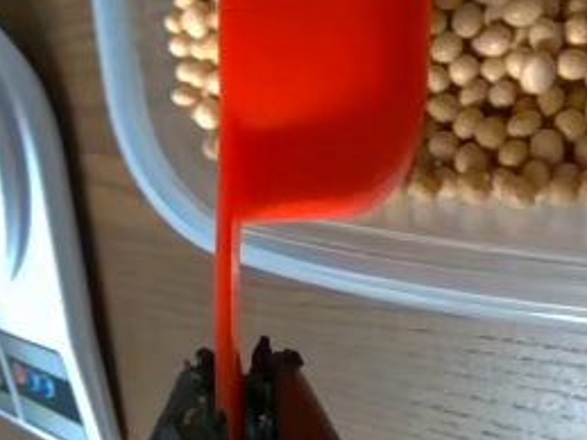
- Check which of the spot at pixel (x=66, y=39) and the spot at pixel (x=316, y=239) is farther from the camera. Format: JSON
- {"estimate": "spot at pixel (x=66, y=39)"}
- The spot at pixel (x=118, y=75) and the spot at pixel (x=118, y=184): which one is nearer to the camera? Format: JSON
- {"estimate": "spot at pixel (x=118, y=75)"}
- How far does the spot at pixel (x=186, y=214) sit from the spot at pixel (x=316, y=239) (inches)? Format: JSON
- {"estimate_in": 1.3}
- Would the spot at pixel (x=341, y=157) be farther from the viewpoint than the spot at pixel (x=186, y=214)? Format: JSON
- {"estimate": false}
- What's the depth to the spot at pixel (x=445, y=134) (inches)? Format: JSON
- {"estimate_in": 5.9}
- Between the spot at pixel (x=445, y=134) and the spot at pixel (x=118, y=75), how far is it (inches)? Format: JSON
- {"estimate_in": 3.0}
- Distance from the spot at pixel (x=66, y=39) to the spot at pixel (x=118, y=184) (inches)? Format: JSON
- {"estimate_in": 2.6}
